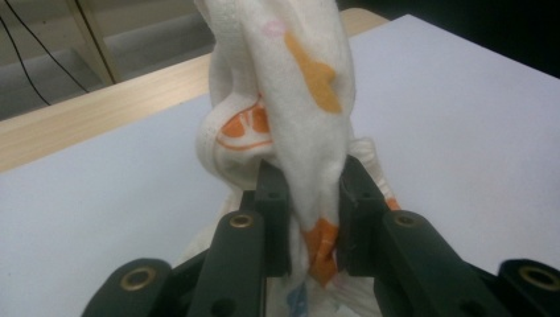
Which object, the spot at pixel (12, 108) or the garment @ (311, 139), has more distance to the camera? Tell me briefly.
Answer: That would be the spot at pixel (12, 108).
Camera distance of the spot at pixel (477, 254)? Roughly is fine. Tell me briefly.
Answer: That's 0.20 m.
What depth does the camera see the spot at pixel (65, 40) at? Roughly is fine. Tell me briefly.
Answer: Looks like 1.11 m.
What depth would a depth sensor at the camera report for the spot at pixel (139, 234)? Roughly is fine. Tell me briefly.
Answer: I'd say 0.20 m.
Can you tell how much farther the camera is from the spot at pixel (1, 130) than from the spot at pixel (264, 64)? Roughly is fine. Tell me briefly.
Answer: The spot at pixel (1, 130) is 0.19 m farther back.
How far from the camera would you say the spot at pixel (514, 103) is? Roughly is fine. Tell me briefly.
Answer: It's about 0.33 m away.
